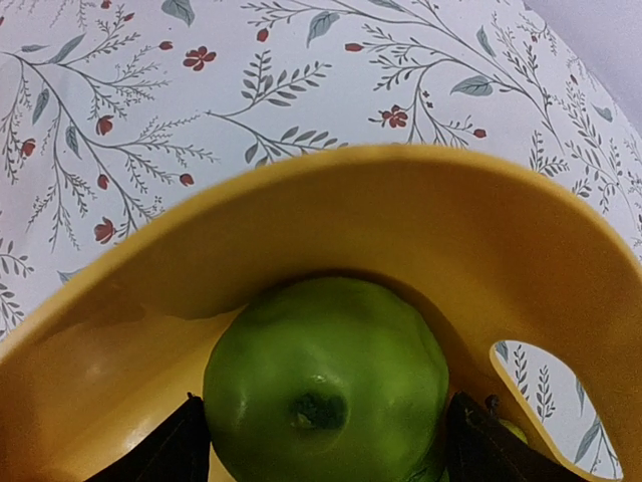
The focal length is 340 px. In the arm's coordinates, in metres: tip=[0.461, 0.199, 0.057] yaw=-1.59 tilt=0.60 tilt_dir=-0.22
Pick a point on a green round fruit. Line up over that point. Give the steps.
Green round fruit: at (326, 387)
Where the gripper would land: (326, 413)
Error right in the picture ~ -0.002 m
Error up in the picture ~ 0.015 m
Picture right, in the arm's axes = (cos(yaw), sin(yaw)) = (cos(-1.59), sin(-1.59)) = (-0.019, -1.000)
Picture up, in the arm's axes = (-sin(yaw), cos(yaw)) = (1.000, -0.019)
Move = error right * picture right + error up * picture up = -0.002 * (-0.019, -1.000) + 0.015 * (1.000, -0.019) = (0.015, 0.002) m
New position = tip + move = (0.461, 0.199) + (0.015, 0.002) = (0.476, 0.201) m
Distance to move = sqrt(0.015**2 + 0.002**2) = 0.015 m
Lined up before the move (within 0.02 m)? 0.015 < 0.02, so yes
